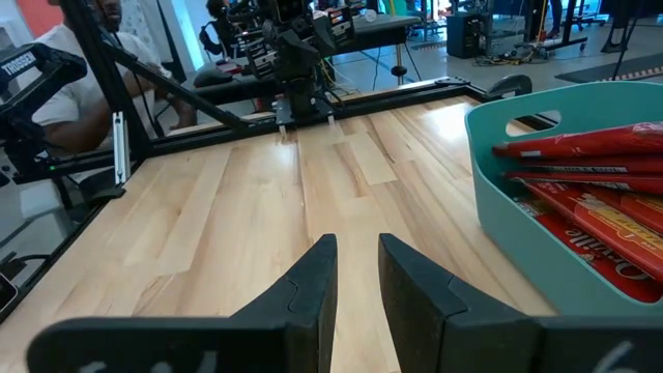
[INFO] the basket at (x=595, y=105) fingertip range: 36.5 centimetres
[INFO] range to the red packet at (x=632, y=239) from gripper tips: 21.1 centimetres
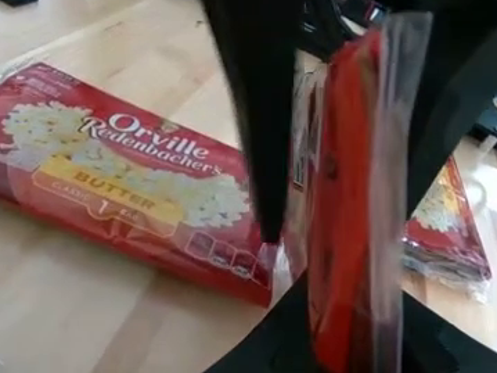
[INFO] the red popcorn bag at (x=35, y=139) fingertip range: 16.4 centimetres
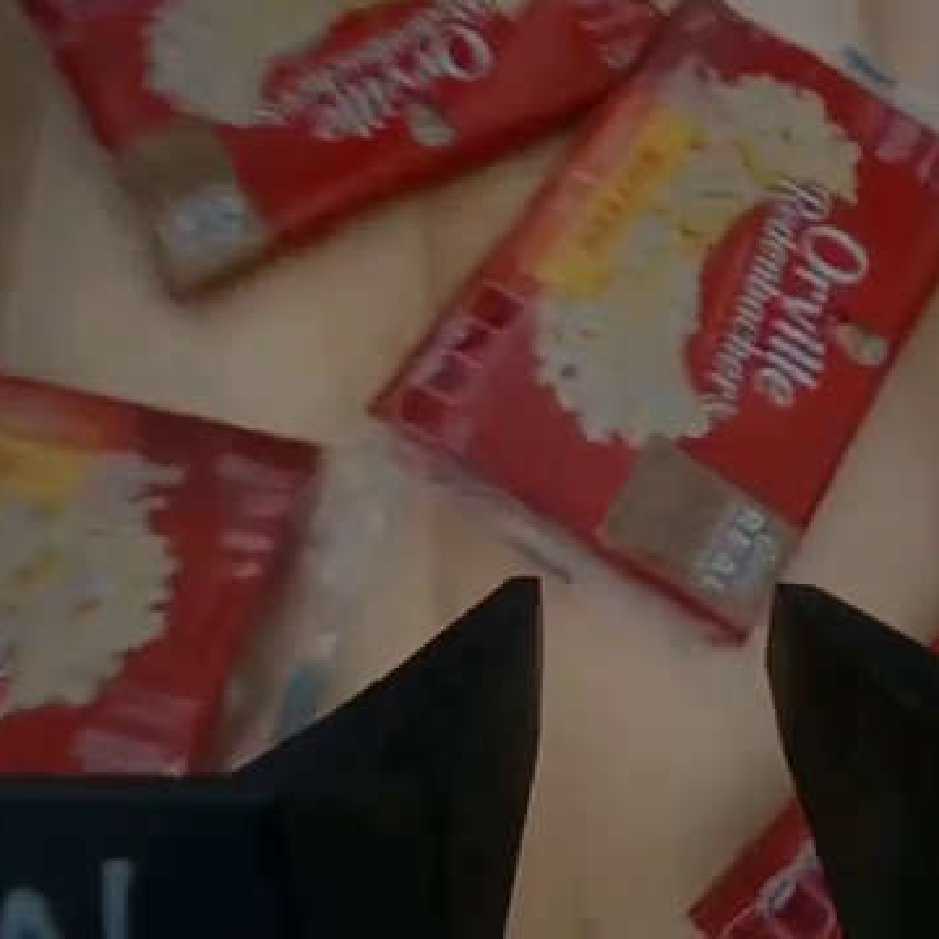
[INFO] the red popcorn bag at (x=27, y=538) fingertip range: 15.5 centimetres
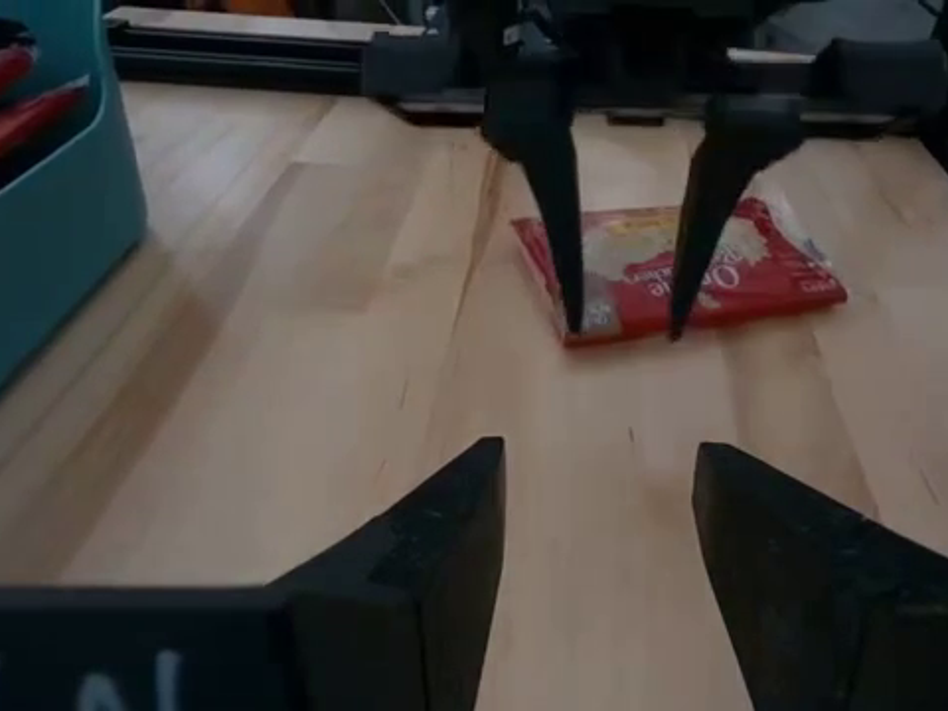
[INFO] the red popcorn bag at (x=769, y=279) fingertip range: 26.4 centimetres
